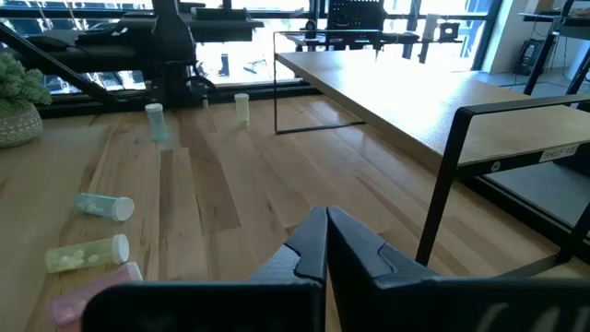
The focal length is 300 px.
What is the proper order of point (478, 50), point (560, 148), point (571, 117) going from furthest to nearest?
point (478, 50)
point (571, 117)
point (560, 148)

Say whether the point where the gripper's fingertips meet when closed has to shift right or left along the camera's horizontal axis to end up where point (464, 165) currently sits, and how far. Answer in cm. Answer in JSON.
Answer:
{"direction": "right", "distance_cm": 8.7}

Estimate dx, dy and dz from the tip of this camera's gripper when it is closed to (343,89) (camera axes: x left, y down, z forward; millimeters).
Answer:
(-33, -98, 201)

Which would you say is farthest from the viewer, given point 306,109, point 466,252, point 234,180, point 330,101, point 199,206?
point 330,101

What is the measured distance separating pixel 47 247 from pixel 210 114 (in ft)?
1.33

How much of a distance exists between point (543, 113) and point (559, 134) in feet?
0.15

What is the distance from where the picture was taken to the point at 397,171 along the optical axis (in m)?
0.47

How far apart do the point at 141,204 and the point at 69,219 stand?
0.247 feet

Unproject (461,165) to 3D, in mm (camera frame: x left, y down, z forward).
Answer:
(-95, 0, 177)

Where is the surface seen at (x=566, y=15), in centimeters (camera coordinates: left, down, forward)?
(-159.2, -90.7, 178.2)

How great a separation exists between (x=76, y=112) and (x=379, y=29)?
2.34m

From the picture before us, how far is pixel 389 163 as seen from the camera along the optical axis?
1.596ft

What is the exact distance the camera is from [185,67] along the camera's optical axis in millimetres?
662

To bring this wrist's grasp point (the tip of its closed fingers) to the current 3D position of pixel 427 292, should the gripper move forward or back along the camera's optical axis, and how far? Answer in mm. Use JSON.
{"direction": "back", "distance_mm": 71}

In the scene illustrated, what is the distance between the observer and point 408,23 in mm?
3863

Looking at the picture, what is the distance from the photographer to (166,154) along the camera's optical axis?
48.7cm

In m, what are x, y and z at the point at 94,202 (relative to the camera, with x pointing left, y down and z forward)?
(0.238, 0.042, 0.340)

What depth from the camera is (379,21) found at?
2431mm

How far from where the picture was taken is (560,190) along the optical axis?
39.7 centimetres

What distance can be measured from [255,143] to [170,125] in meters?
0.19

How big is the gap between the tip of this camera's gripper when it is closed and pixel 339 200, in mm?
288

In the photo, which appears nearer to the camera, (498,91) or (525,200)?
(498,91)

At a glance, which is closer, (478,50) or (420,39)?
(420,39)

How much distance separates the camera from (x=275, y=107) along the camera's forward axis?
2.097ft

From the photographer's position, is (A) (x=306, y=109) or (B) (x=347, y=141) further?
(A) (x=306, y=109)

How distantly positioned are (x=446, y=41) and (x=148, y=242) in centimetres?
309.0

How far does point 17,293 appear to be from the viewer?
0.26m
